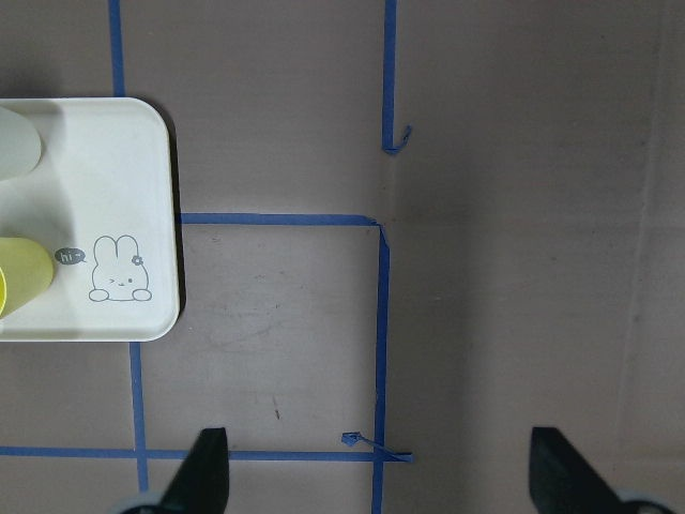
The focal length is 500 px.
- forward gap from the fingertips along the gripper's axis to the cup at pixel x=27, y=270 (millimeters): 260
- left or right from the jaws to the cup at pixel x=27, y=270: left
